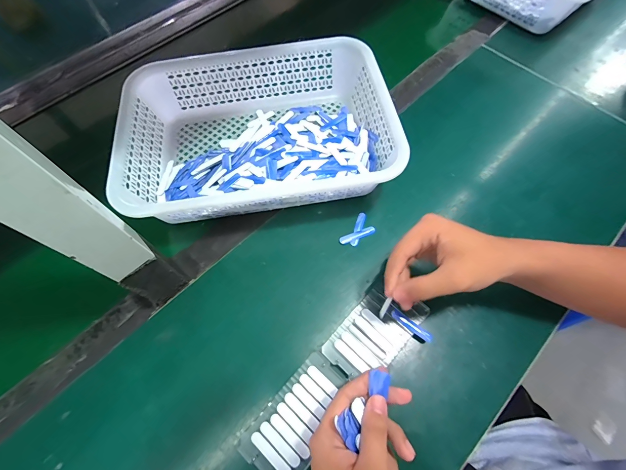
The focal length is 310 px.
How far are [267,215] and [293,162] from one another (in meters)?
0.082

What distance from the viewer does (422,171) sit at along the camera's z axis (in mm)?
463

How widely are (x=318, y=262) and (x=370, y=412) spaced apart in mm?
183

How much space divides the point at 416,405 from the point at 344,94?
1.501ft

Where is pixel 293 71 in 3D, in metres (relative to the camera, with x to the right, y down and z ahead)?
(-0.030, -0.259, 0.489)

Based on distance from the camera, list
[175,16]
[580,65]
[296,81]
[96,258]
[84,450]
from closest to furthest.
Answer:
[96,258] < [84,450] < [296,81] < [580,65] < [175,16]

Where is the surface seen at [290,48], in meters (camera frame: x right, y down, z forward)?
(-0.033, -0.280, 0.462)

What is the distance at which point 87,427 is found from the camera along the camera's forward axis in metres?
0.326

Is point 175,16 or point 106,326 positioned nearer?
point 106,326

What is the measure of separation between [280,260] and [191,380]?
169 mm

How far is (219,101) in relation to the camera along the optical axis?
0.507 meters

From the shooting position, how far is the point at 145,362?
348 millimetres

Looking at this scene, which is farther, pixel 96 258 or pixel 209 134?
pixel 209 134

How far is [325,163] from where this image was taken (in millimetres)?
442

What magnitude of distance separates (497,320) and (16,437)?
544 mm

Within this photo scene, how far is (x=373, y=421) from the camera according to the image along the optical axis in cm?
26.5

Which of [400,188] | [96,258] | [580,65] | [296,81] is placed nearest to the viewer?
[96,258]

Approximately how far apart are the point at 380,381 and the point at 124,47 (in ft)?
2.397

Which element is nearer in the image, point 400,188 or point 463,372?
point 463,372

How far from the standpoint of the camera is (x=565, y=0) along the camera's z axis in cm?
51.8

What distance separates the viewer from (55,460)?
0.316 meters

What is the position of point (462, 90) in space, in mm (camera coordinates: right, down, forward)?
(258, -249, 532)

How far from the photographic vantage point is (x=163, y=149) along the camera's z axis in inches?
18.61
